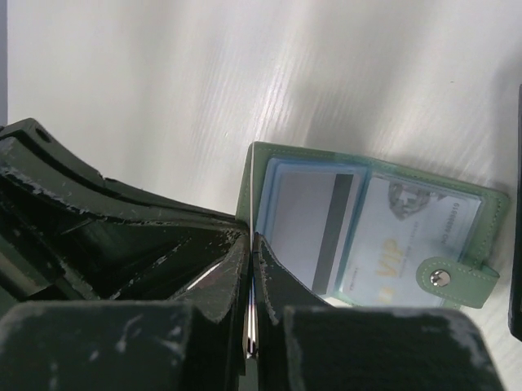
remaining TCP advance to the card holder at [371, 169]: 61 mm
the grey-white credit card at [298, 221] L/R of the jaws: Right
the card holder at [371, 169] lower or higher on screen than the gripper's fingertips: Higher
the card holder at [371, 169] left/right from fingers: Right: 73 mm
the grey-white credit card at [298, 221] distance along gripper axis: 31 mm
